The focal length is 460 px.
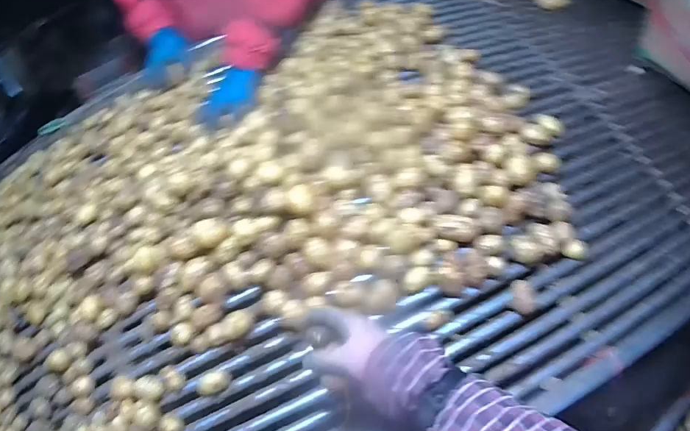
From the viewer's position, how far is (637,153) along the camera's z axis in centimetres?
75.6

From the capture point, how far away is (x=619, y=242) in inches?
25.16

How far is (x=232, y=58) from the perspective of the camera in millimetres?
915

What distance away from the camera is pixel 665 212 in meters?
0.67

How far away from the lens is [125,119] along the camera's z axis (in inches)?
35.14

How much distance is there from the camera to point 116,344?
2.144ft

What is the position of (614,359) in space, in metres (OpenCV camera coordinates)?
(0.354, 0.173, 0.496)

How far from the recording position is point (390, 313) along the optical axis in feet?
1.96

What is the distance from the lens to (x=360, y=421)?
0.54 metres

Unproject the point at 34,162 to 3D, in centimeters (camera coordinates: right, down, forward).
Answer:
(-69.4, -16.0, 84.9)

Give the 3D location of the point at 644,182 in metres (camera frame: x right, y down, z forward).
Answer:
(0.551, -0.091, 0.716)

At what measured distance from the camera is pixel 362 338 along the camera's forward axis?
0.47m
